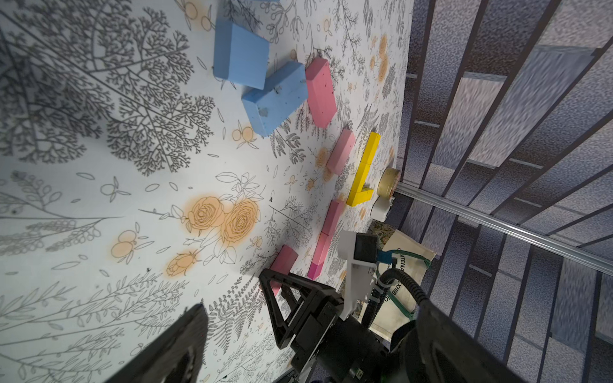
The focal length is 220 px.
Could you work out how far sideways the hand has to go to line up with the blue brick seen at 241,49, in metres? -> Left 0.040 metres
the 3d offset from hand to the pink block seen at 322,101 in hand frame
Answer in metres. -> Right 0.013 metres, up 0.064 metres and forward 0.175 metres
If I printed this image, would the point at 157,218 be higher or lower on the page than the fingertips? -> Higher
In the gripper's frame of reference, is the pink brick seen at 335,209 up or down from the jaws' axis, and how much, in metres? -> Down 0.112 metres
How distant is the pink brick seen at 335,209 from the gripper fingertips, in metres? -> Roughly 0.290 metres
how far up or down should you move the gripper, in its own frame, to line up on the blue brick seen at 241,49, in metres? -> Up 0.100 metres
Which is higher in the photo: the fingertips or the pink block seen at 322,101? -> The pink block seen at 322,101
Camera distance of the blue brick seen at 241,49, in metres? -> Roughly 0.128 metres
